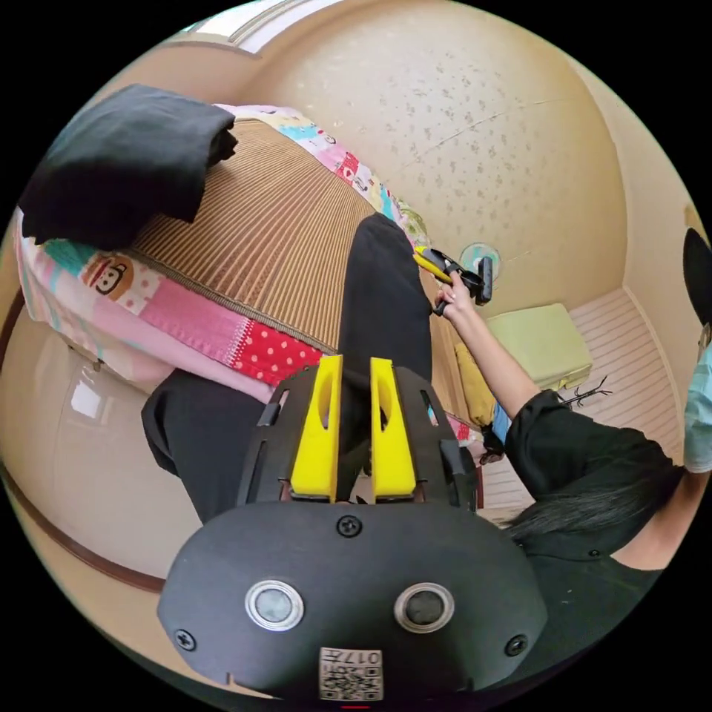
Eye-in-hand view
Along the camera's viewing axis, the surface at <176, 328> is 173 millimeters out.
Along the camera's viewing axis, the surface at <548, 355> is 1872 millimeters out.
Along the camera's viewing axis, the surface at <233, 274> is 243 millimeters out.
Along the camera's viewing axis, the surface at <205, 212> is 229 millimeters out.
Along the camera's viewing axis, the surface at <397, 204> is 1322 millimeters out.
